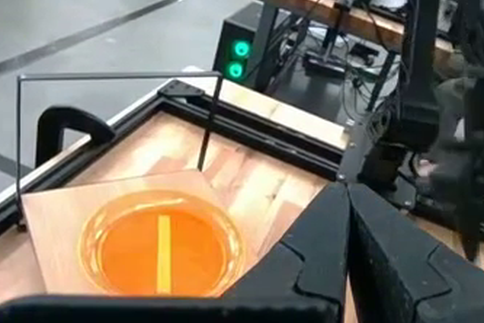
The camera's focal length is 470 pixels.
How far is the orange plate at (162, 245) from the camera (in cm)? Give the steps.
Physical size ≈ 15.5 cm
Edge pixels: (80, 243), (242, 243)
Apparent size = 242 − 80 = 162 px
Distance from the camera = focal length × physical size / apparent size = 470 × 15.5 / 162 = 45.0 cm
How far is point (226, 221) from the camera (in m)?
0.51
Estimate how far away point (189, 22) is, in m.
3.37
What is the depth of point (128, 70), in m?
2.60
